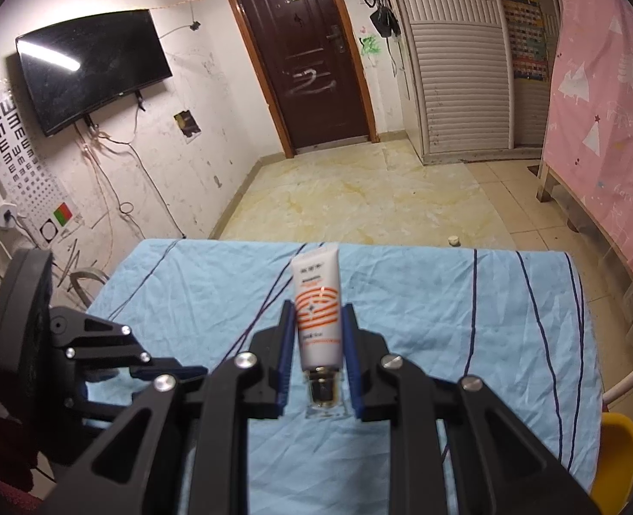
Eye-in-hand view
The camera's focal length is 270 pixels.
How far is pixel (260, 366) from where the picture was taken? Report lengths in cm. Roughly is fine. Pixel (260, 366) sits about 8 cm away.
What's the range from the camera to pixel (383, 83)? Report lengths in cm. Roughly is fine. Approximately 186 cm.
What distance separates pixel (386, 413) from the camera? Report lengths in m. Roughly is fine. Depth: 0.07 m.
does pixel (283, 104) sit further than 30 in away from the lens Yes
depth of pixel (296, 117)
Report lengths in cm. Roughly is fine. 222 cm from the camera.
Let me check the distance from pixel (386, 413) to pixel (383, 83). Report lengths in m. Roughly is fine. Best guess: 2.41 m.
